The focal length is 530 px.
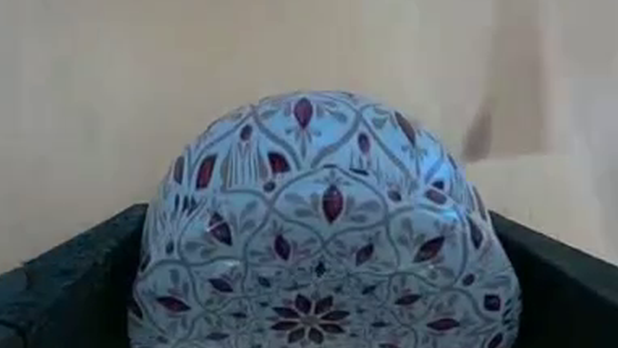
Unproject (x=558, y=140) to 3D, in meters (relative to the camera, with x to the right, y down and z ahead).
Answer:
(0.073, -0.010, 0.160)

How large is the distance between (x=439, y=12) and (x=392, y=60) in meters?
0.023

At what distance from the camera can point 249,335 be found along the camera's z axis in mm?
83

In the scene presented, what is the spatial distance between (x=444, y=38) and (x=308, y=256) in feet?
0.345

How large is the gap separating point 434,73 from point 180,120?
7.5 cm

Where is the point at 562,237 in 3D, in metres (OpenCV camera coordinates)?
(0.071, 0.018, 0.155)

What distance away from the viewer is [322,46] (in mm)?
149

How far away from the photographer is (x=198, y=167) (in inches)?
3.14

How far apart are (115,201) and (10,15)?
0.193ft

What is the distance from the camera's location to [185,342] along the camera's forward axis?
3.29 inches

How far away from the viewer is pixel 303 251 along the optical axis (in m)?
0.075

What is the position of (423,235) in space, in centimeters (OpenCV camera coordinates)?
(1.6, 0.9, 7.6)

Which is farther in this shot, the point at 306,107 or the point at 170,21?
the point at 170,21

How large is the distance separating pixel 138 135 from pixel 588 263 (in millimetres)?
103

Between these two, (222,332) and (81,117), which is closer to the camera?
(222,332)

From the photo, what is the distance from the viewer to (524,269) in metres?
0.085

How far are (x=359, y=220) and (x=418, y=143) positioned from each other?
1.7 cm

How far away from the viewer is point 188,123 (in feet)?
0.451

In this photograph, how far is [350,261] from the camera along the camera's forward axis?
0.252 ft

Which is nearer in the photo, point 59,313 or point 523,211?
point 59,313

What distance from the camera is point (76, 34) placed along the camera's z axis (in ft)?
0.444
